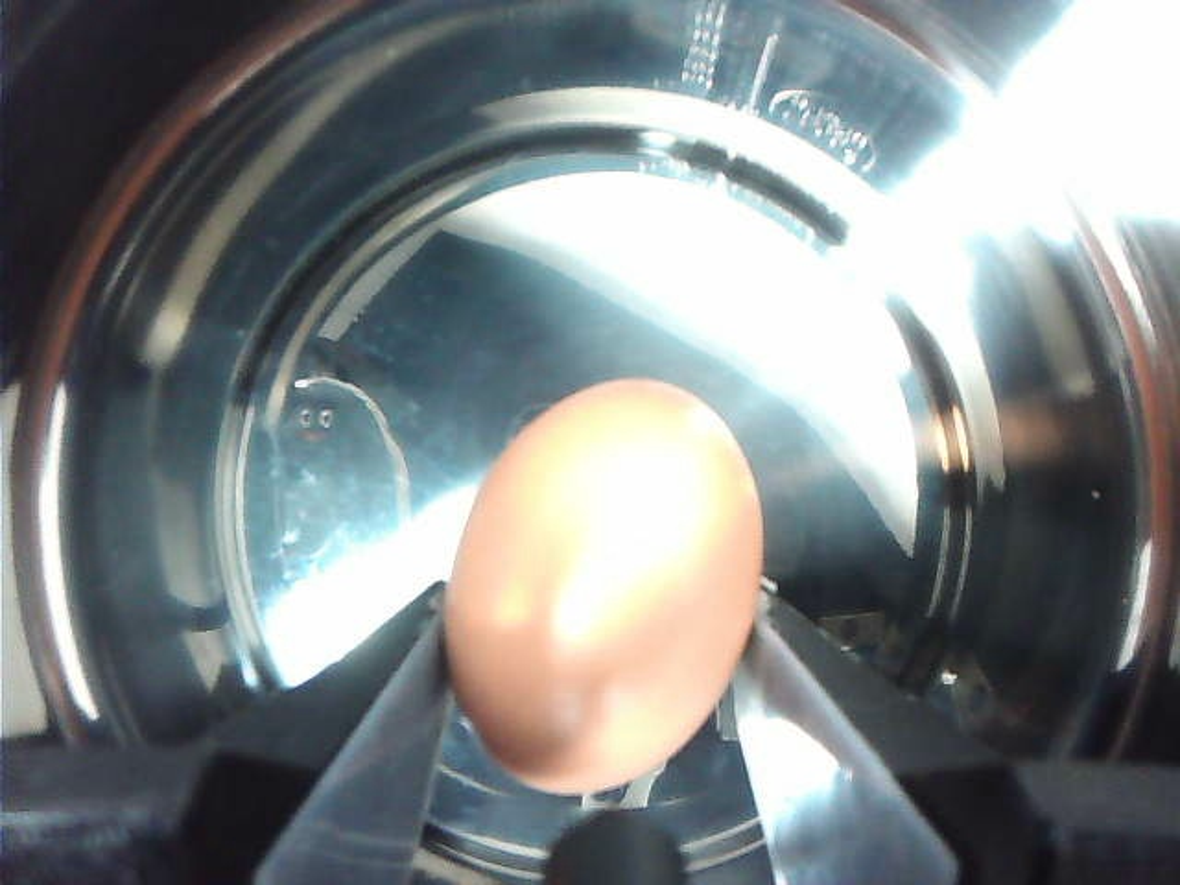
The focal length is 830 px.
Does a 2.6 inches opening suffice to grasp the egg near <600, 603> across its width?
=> Yes
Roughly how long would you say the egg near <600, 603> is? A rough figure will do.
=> 2 inches
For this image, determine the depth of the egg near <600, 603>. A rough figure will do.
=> 4 inches
